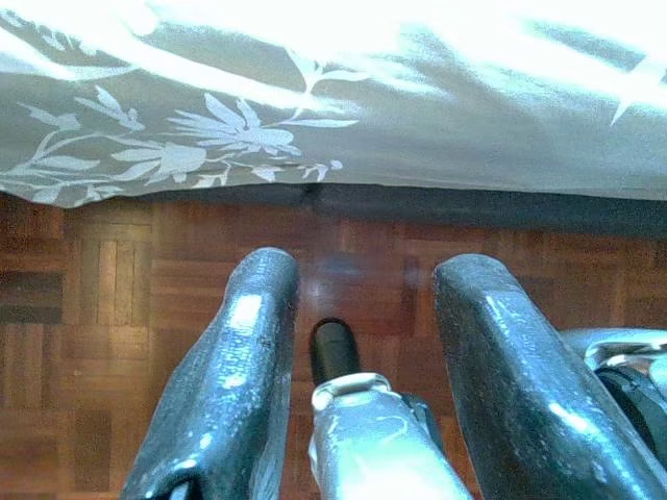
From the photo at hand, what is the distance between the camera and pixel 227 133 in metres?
0.260

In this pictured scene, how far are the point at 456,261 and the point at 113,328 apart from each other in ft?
2.275

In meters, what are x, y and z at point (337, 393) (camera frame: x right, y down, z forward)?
(0.000, 0.126, 0.366)

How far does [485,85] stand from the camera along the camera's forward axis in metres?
0.221

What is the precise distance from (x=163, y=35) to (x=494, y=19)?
16.4cm

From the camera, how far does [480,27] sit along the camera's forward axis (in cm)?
20.8

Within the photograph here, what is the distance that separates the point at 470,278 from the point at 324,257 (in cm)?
59.8

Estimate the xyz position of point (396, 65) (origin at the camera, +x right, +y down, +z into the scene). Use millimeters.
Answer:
(30, -94, 214)

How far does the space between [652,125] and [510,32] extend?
0.111m

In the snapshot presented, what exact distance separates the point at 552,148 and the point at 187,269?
55.6 cm

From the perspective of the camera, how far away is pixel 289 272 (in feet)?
0.303

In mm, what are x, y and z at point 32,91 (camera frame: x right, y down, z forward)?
(-158, -82, 216)

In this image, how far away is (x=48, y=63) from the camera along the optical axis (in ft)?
0.678

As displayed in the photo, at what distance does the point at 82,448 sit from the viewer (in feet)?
2.185

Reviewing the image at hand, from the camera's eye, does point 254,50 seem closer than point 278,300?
No

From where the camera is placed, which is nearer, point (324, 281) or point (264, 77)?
point (264, 77)

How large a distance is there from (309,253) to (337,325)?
12.6cm

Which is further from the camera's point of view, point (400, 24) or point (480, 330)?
point (400, 24)

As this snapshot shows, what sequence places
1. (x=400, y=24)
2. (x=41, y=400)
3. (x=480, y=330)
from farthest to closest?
(x=41, y=400)
(x=400, y=24)
(x=480, y=330)

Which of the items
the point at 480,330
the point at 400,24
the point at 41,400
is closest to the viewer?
the point at 480,330

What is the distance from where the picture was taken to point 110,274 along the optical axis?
2.151ft

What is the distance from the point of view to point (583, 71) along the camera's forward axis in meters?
0.221

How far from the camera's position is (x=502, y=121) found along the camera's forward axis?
240 mm
